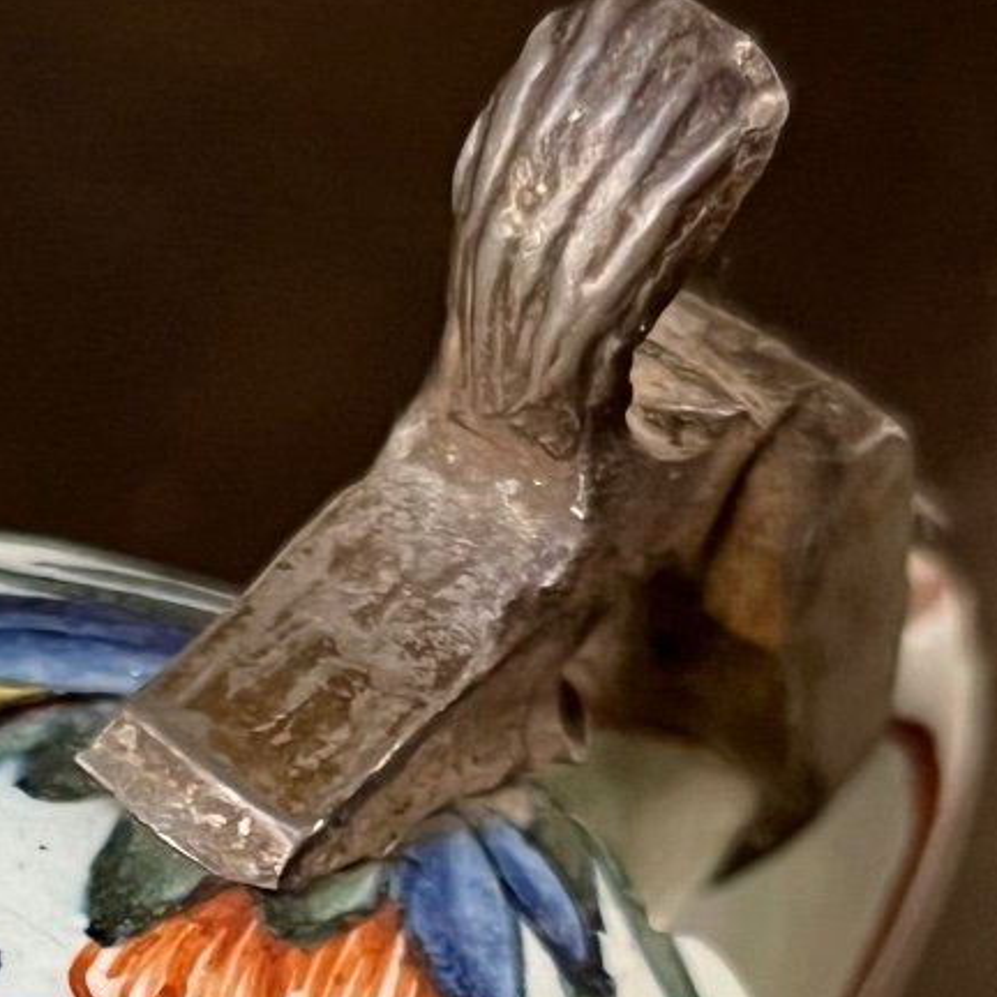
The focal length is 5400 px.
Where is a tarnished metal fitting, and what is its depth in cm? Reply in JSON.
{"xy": [559, 504], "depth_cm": 20.0}
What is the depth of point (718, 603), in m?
0.214
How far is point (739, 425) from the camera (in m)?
0.206
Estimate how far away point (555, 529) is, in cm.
20.0
